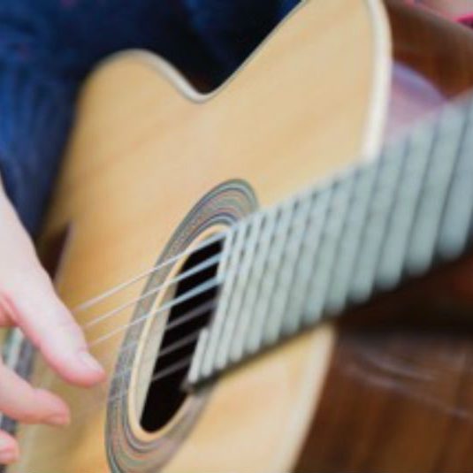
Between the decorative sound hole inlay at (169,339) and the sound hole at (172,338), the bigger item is the decorative sound hole inlay.
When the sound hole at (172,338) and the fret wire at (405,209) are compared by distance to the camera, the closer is the fret wire.
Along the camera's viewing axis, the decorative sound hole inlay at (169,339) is 60.4 centimeters out.
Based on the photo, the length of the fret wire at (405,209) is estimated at 5.7 centimeters.
